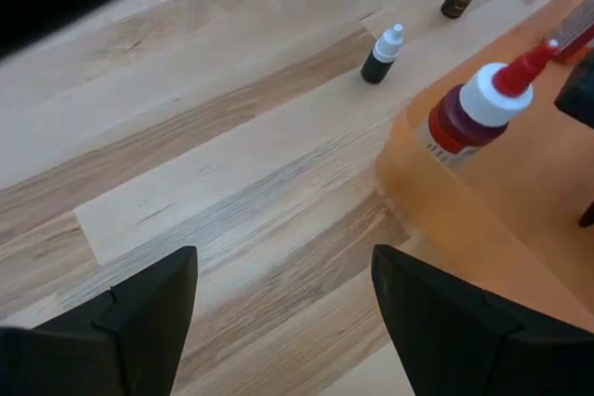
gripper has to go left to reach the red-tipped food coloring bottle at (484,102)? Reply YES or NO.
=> NO
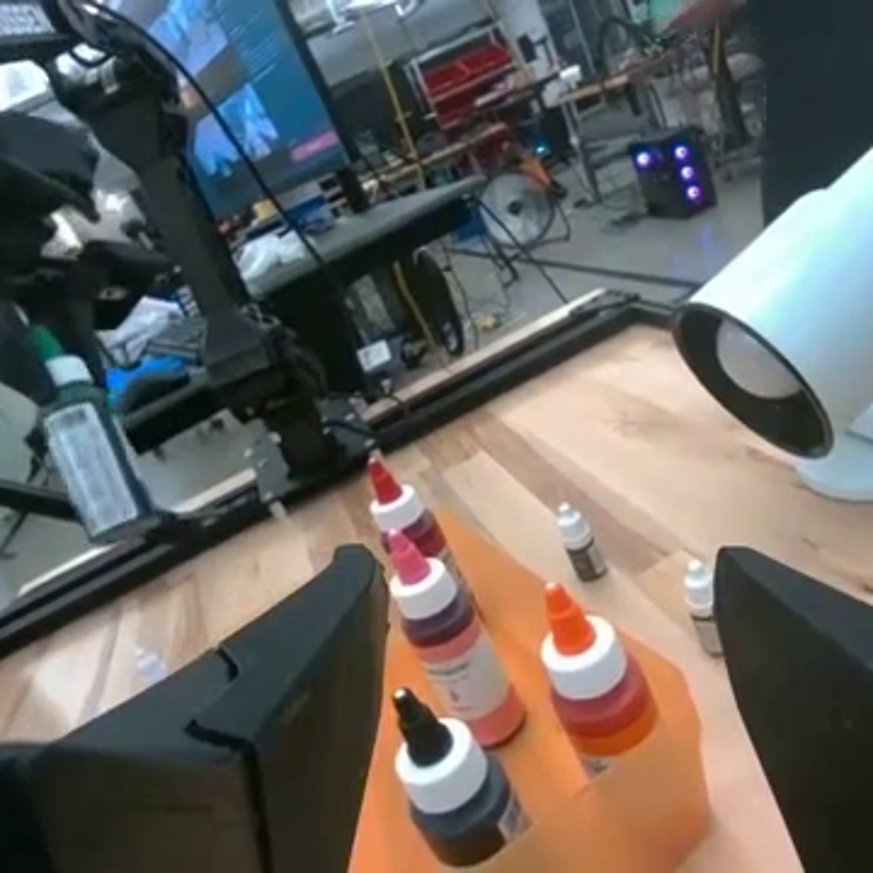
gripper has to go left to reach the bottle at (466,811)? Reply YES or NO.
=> YES
